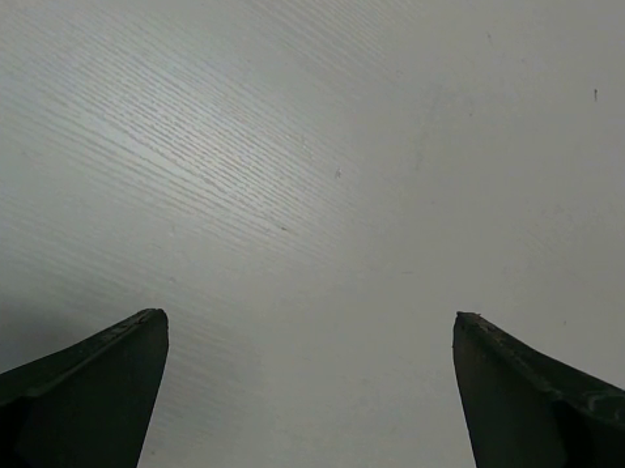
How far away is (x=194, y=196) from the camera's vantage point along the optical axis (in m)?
0.301

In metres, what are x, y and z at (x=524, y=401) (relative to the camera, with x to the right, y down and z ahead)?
(0.039, 0.031, 0.092)

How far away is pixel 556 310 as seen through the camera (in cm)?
43.2

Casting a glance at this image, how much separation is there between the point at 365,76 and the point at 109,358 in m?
0.278

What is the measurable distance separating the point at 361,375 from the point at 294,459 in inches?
2.83

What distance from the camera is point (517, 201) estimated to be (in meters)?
0.406

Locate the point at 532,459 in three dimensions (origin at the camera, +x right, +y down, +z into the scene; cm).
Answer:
(4.0, 4.0, 8.8)

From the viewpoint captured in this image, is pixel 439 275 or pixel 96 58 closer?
pixel 96 58

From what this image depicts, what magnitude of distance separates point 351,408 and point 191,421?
0.111 m

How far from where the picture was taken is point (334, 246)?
340 millimetres

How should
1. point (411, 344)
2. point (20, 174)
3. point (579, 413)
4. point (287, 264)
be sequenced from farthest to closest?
point (411, 344) > point (287, 264) > point (20, 174) > point (579, 413)

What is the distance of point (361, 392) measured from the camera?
355 millimetres

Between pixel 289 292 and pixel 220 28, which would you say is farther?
pixel 289 292

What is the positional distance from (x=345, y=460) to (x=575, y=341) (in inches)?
9.46

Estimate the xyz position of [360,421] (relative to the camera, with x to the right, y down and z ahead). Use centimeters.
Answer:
(3.4, 13.3, 35.6)

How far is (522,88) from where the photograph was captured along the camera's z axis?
401 millimetres

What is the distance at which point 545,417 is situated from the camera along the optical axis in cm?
8.2

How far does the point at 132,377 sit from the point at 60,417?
0.108 feet

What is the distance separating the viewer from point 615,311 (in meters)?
0.466

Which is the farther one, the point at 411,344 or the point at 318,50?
the point at 411,344

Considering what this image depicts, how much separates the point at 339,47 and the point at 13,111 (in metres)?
0.191

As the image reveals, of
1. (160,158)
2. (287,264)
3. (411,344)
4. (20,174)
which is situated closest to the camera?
(20,174)

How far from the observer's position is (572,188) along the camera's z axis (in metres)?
0.432
